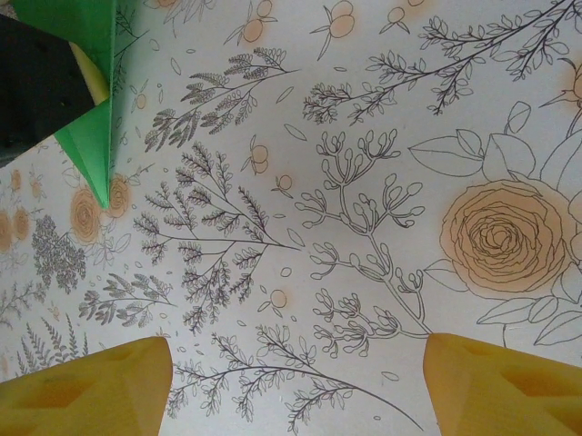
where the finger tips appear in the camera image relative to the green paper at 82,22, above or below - below
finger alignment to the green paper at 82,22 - left by 13.7 centimeters and up by 9.1 centimeters
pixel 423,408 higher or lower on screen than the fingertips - lower
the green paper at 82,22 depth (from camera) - 22.8 centimeters
